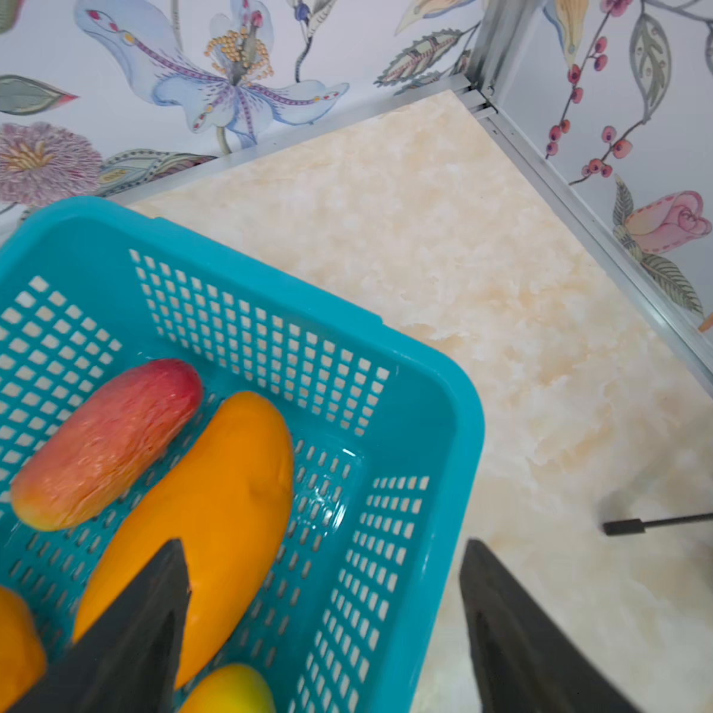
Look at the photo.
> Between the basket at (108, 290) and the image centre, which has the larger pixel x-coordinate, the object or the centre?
The centre
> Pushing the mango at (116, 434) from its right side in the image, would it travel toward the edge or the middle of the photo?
The edge
